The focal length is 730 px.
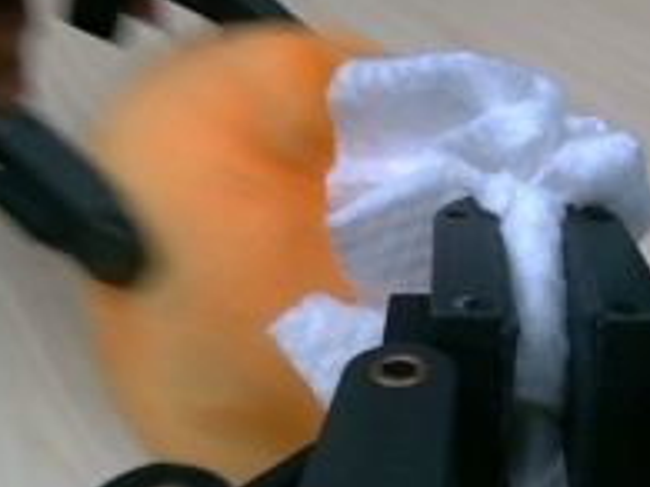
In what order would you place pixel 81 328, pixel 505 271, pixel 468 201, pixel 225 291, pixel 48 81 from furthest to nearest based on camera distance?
1. pixel 48 81
2. pixel 81 328
3. pixel 225 291
4. pixel 468 201
5. pixel 505 271

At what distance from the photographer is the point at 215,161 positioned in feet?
0.488

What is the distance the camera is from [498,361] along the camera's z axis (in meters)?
0.074

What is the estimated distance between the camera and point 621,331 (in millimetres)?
70

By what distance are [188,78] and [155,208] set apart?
2.9cm

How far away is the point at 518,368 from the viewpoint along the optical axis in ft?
0.279

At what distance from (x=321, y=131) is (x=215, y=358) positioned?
0.045m

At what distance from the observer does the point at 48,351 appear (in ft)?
0.919

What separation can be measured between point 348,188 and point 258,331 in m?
0.031

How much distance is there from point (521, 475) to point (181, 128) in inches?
3.89

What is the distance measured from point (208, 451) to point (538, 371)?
77 mm

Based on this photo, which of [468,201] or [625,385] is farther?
[468,201]

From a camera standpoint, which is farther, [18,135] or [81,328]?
[81,328]

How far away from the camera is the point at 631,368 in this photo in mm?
71

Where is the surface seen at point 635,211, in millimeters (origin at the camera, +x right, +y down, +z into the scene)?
(49, -5, 108)

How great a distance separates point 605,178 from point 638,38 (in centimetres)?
29.5

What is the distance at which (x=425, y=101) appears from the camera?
0.114 m

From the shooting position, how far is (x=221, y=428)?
13.8 cm

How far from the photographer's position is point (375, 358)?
0.071 meters

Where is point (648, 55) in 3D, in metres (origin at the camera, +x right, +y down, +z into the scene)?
(0.163, -0.095, 0.341)

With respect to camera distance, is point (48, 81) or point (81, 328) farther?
point (48, 81)

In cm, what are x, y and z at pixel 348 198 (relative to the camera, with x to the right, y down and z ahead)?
(0.4, -0.7, 11.6)

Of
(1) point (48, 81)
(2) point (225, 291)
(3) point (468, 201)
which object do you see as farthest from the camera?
(1) point (48, 81)
